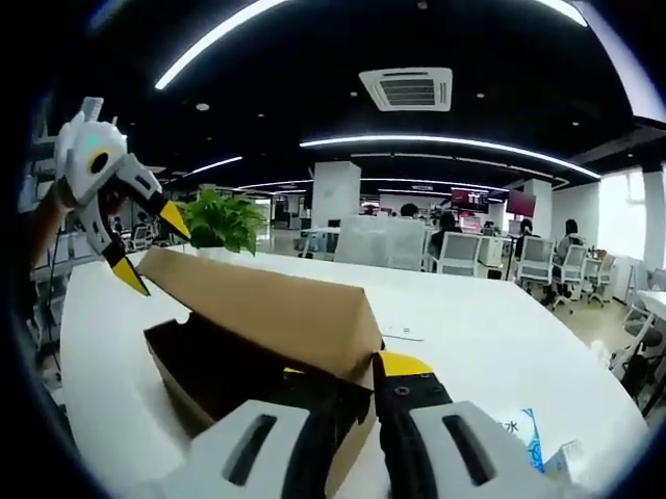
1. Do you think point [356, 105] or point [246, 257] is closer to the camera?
point [246, 257]
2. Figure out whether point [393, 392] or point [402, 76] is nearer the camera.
point [393, 392]
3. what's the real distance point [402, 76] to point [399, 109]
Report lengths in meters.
0.76
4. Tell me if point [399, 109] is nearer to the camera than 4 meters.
Yes.
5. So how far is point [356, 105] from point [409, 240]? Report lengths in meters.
2.62
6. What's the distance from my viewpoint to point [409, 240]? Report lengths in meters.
1.08
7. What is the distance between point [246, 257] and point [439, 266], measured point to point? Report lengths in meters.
1.88
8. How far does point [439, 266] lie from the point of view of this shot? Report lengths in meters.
2.20
